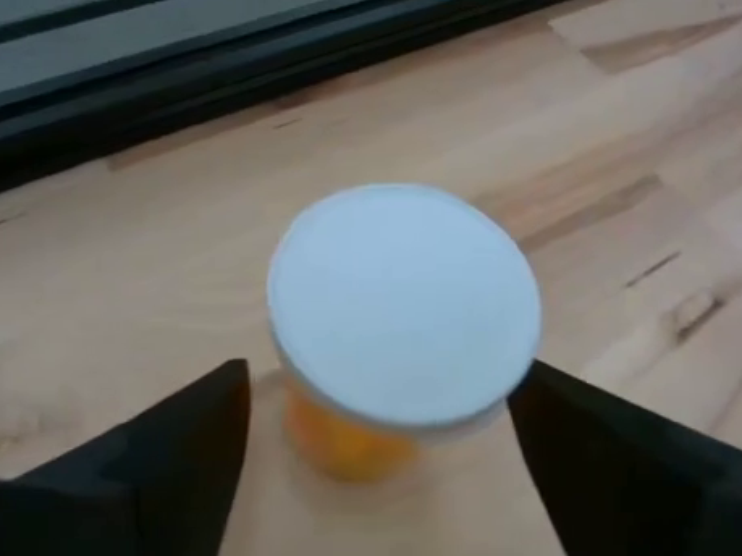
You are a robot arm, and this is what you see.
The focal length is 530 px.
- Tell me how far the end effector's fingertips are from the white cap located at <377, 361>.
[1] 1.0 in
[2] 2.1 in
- [1] 1.0 in
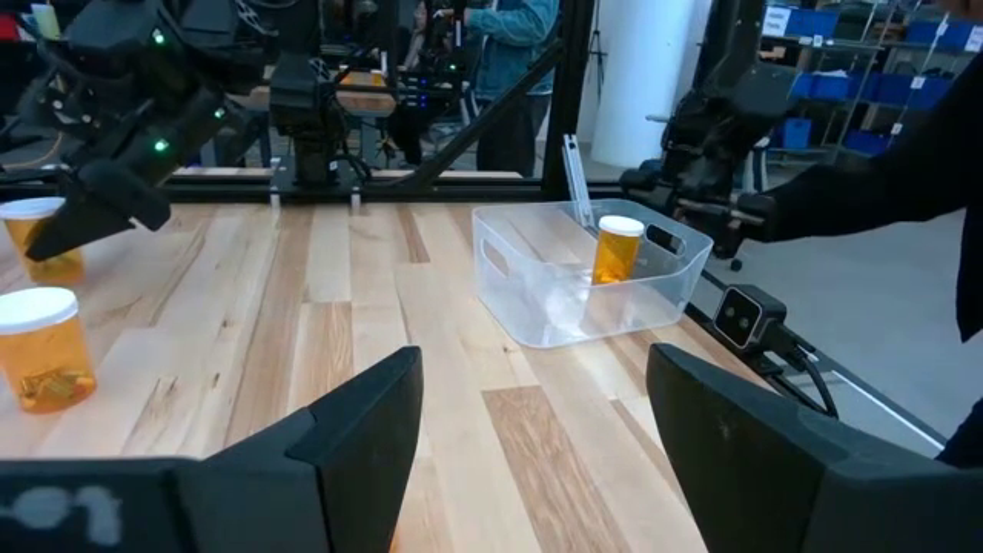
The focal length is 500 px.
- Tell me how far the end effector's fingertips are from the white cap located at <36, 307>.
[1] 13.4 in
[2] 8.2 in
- [1] 13.4 in
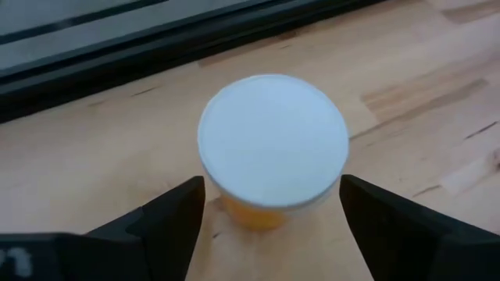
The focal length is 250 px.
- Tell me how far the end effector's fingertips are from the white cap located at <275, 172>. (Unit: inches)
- 0.9 in
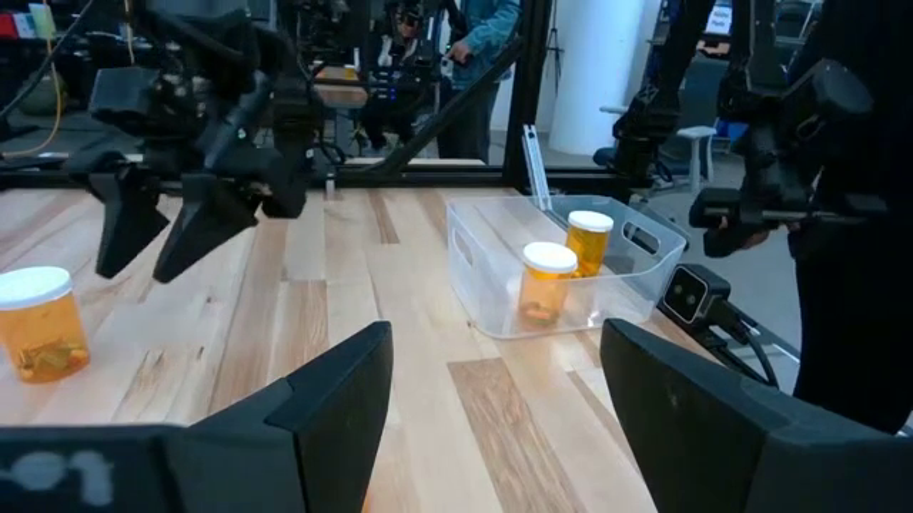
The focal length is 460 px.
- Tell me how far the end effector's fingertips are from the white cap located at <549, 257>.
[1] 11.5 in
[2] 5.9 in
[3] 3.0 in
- [1] 11.5 in
